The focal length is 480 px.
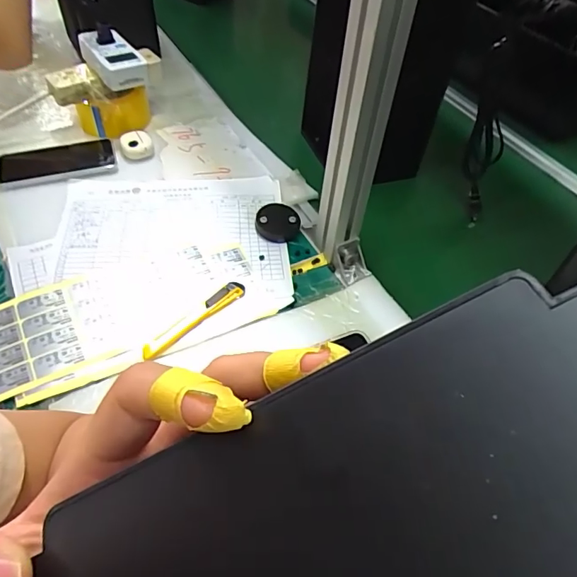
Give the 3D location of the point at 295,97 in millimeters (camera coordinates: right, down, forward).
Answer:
(23, -594, 1494)

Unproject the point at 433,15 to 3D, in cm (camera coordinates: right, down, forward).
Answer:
(18.8, -35.2, 62.2)

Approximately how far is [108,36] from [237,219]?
355 mm

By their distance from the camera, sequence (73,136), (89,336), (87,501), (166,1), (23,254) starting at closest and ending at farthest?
(87,501) < (89,336) < (23,254) < (73,136) < (166,1)

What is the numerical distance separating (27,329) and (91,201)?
21.0 cm

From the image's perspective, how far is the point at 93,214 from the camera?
64.8 cm

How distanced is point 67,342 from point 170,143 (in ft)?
1.26

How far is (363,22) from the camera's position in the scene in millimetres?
415

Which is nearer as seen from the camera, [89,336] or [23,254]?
[89,336]

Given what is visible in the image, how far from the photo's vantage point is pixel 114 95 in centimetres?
73.4

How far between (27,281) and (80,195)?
15.4cm

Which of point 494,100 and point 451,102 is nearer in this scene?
point 451,102

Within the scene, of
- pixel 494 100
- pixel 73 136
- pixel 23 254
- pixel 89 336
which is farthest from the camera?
pixel 494 100

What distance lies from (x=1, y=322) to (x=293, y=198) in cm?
40.9

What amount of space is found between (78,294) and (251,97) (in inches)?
45.86

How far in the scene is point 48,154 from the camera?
2.514 ft

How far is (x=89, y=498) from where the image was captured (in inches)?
4.86

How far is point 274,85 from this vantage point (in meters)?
1.50

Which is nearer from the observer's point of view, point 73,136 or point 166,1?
point 73,136

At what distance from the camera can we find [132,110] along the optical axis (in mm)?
764

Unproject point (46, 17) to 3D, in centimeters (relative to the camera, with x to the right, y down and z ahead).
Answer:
(-53.9, -60.4, 107.2)

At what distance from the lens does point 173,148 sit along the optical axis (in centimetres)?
76.0

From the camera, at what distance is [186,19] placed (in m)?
1.24
